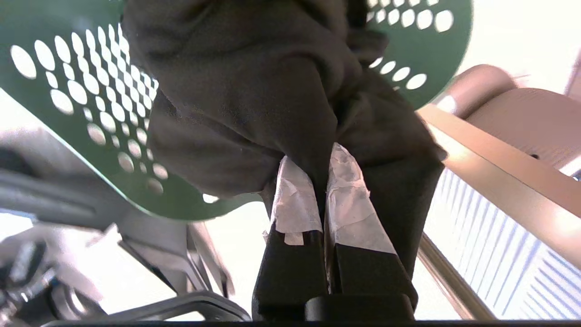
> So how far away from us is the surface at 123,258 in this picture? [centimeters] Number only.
45.2
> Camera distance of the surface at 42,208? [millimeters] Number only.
413
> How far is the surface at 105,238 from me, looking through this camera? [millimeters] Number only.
435
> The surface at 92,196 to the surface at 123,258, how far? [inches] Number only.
4.5
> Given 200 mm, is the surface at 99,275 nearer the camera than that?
nope
